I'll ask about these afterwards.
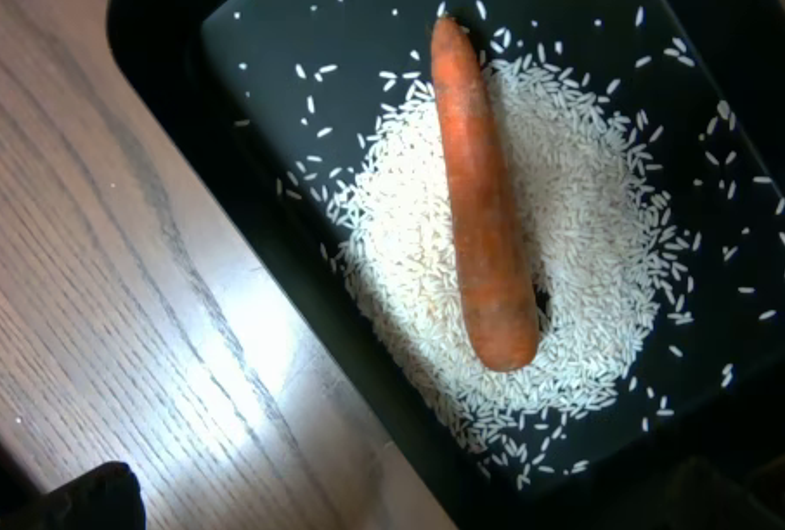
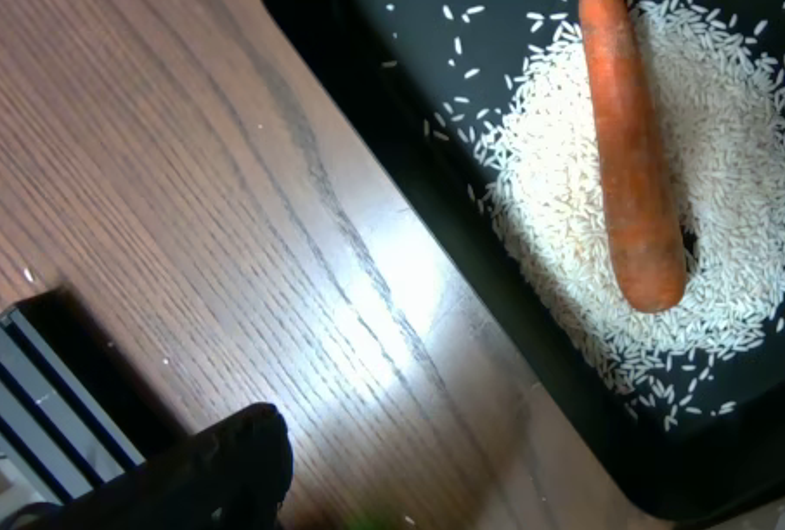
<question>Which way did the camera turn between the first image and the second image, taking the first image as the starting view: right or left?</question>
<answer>left</answer>
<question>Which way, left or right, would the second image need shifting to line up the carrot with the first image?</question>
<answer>left</answer>
